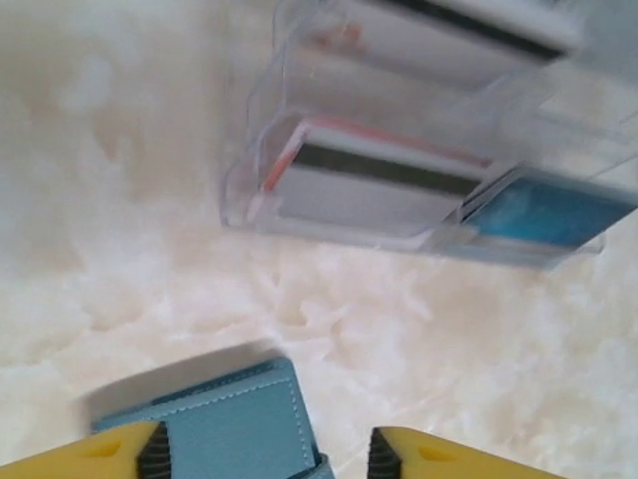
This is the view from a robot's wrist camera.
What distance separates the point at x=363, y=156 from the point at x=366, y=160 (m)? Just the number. 0.003
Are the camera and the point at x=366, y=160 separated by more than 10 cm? Yes
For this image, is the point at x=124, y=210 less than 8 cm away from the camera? No
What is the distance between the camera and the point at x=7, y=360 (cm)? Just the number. 17.0
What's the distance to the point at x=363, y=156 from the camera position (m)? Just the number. 0.204
